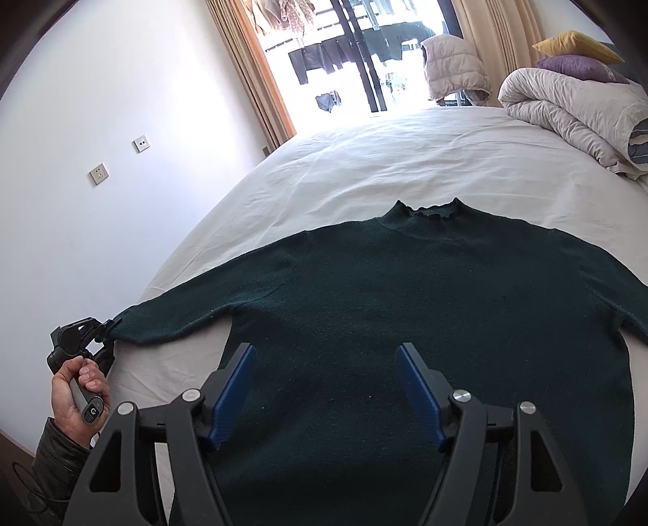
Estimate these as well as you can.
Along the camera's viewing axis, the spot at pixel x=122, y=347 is 35.3 cm out.
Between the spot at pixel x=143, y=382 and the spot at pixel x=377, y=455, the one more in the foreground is the spot at pixel x=377, y=455.
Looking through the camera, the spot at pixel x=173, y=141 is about 129.1 cm away.
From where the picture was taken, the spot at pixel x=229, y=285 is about 37.3 cm away.
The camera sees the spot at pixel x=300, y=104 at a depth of 278.8 cm.
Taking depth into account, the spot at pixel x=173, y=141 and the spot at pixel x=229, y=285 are 160.0 cm apart.
